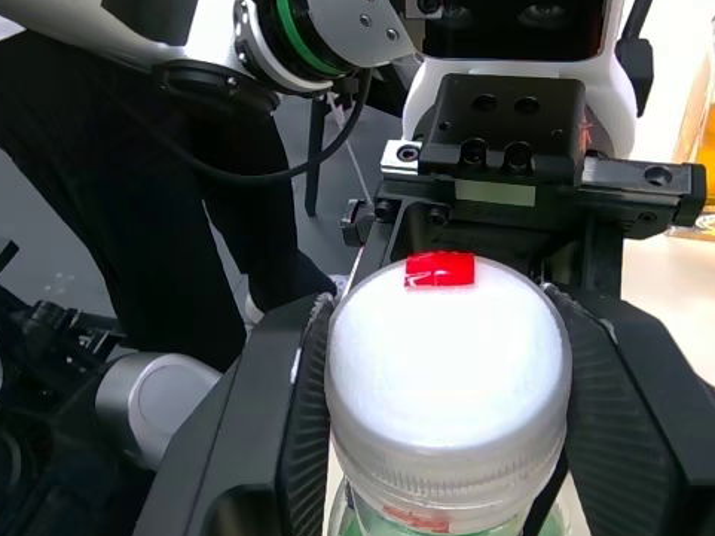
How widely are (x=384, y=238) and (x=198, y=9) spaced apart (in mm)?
209

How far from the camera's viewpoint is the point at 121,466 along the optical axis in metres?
0.429

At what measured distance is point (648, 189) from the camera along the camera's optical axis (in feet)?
0.412

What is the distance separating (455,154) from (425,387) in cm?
6.8

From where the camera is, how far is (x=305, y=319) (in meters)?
0.086

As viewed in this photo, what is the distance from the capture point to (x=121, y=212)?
0.669 m

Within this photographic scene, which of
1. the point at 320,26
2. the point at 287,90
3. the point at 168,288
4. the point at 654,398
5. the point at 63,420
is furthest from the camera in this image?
the point at 168,288

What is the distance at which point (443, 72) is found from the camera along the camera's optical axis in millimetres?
144

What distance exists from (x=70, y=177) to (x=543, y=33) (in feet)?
2.009

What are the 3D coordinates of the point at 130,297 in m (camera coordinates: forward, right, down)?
(0.765, -0.293, 0.037)

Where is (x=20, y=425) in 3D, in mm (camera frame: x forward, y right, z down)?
(390, -221, 103)

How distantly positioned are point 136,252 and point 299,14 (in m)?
0.534

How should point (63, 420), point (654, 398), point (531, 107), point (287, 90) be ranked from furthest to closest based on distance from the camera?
point (63, 420) > point (287, 90) > point (531, 107) > point (654, 398)

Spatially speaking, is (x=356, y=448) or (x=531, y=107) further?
(x=531, y=107)

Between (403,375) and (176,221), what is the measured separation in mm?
677

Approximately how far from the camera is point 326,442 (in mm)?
83

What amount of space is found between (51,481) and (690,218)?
1.305ft

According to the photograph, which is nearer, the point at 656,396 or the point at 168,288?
the point at 656,396

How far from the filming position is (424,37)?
12.9 cm

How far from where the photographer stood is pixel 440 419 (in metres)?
0.077

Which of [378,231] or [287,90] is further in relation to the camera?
[287,90]

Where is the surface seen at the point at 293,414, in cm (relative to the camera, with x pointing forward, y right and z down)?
(6.8, -0.7, 1.7)

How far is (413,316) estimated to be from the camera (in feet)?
0.290
